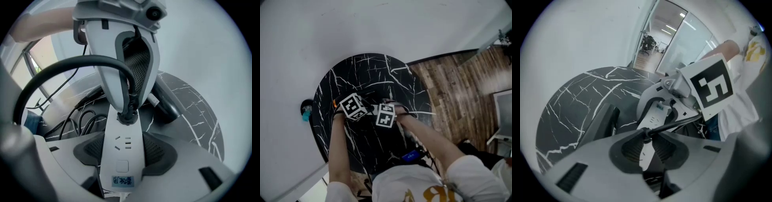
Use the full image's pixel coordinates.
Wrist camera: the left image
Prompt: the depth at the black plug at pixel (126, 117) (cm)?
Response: ~7.4 cm

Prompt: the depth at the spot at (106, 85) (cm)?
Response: ~6.2 cm

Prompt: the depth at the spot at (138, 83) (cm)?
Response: ~9.0 cm

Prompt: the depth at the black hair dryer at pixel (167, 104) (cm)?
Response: ~9.3 cm

